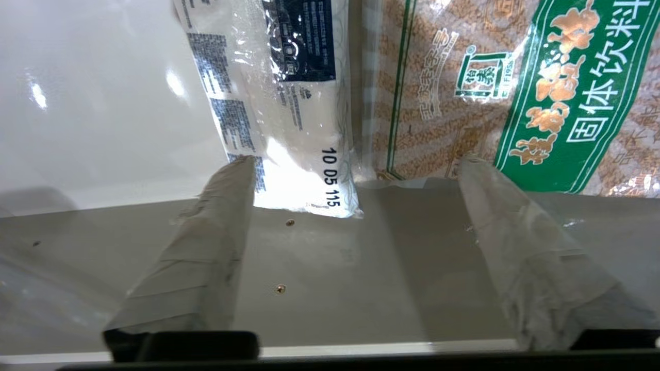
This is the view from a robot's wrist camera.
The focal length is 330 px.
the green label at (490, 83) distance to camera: 198 mm
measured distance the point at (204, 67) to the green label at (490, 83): 168 mm
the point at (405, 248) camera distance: 260 mm
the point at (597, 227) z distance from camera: 240 mm
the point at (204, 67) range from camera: 192 mm
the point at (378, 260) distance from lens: 256 mm
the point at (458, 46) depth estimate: 185 mm
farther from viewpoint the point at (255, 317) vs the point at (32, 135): the point at (32, 135)
